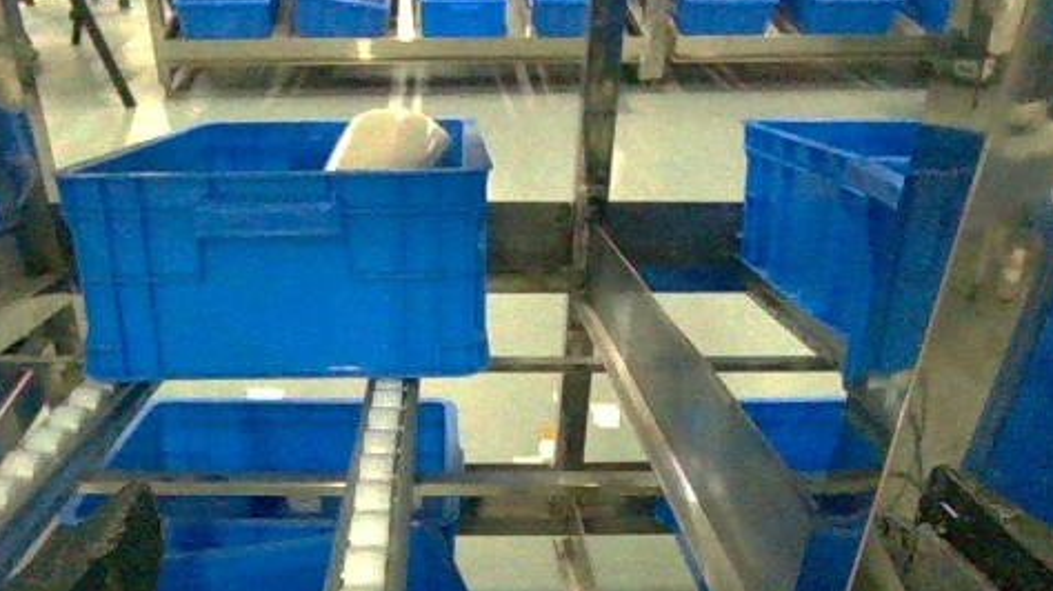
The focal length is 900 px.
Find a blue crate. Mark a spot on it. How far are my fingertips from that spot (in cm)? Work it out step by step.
Where the fingertips would meet: pixel (546, 514), depth ≈ 10.0 cm
Blue crate: pixel (325, 274), depth ≈ 66.3 cm
Forward = object depth - fingertip depth = 66.3 - 10.0 = 56.3 cm
Right of the fingertips ≈ -11.4 cm
Down from the fingertips ≈ -5.0 cm
Straight-line distance = √(forward² + right² + down²) = √(56.3² + (-11.4)² + (-5.0)²) = 57.7 cm
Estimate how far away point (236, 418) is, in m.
1.264
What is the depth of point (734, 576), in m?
0.515
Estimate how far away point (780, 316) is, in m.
0.972
